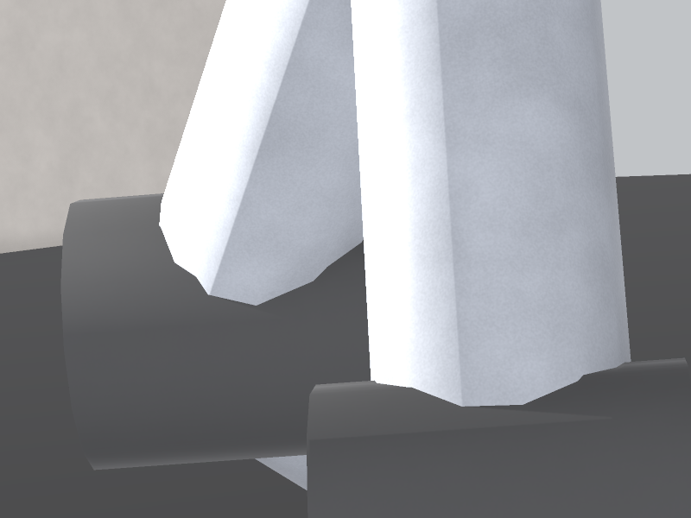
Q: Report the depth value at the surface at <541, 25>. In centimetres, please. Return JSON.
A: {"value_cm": 78.9}
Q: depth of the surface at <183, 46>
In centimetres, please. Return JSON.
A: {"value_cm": 526.9}
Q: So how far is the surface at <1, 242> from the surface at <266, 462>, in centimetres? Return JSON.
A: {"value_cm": 402.0}
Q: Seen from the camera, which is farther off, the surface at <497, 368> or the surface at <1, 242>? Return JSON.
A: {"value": "surface at <1, 242>"}
